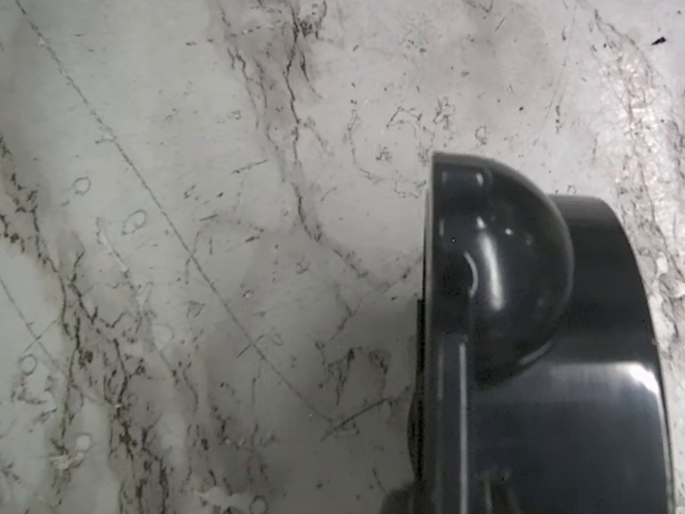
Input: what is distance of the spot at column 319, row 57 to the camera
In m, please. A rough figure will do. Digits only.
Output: 0.24
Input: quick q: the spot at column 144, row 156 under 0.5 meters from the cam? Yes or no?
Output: Yes.
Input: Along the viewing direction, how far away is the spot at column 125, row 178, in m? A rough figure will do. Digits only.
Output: 0.23
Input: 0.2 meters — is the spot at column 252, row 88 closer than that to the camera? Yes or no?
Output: No.
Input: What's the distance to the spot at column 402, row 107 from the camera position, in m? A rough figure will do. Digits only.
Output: 0.23
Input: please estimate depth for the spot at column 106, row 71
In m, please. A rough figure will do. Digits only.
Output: 0.24
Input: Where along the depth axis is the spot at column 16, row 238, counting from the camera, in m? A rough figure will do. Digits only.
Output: 0.23
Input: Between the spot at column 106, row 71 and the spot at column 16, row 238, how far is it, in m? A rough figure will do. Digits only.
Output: 0.06
